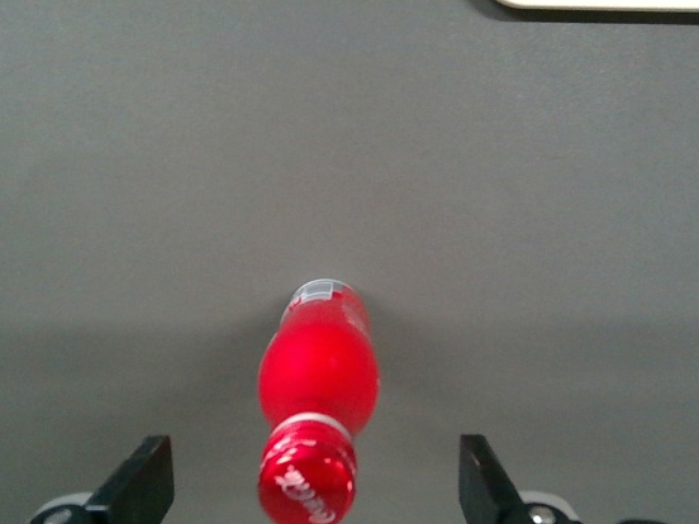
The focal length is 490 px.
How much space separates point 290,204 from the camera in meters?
0.30

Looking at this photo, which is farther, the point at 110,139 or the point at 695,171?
the point at 695,171

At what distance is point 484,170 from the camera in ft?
1.00

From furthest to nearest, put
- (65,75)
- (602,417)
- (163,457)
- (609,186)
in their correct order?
(602,417)
(609,186)
(65,75)
(163,457)

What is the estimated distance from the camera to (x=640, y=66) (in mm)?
299

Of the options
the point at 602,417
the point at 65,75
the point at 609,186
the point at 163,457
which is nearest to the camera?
the point at 163,457

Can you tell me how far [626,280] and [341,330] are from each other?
8.56 inches

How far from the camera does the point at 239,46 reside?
285 mm

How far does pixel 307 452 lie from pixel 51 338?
249 mm

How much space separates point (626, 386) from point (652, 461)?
6.2 cm

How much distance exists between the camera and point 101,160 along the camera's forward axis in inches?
11.41

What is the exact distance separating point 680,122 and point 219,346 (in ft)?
1.05

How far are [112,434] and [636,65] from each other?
406 mm

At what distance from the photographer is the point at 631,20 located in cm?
29.5

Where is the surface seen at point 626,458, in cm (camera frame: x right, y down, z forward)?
(19.4, 13.9, 33.9)

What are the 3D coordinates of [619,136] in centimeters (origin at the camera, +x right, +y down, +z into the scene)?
(16.7, -7.8, 30.5)

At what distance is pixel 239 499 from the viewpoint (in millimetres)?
328

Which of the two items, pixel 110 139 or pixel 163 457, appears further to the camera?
pixel 110 139

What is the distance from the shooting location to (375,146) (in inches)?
11.72

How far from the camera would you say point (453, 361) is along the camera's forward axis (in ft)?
1.05

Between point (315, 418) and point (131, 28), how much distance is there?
0.830ft

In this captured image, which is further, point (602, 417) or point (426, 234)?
point (602, 417)

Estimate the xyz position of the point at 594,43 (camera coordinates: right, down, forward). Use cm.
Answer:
(14.6, -13.1, 29.6)
